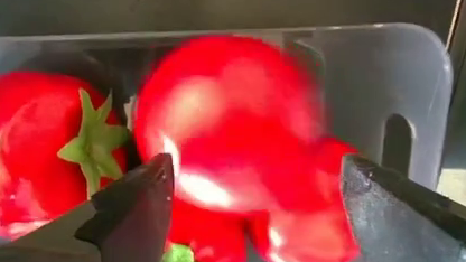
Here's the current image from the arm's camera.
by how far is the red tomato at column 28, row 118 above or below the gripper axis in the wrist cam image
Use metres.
In the end effector frame, the vertical misalignment between the approach axis and the red tomato at column 28, row 118 is 0.011 m up.
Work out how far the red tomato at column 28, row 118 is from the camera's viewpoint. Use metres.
The red tomato at column 28, row 118 sits 0.121 m from the camera.
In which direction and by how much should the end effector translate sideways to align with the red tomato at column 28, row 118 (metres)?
The horizontal offset in the image from the tool tip to the red tomato at column 28, row 118 is 0.077 m left.
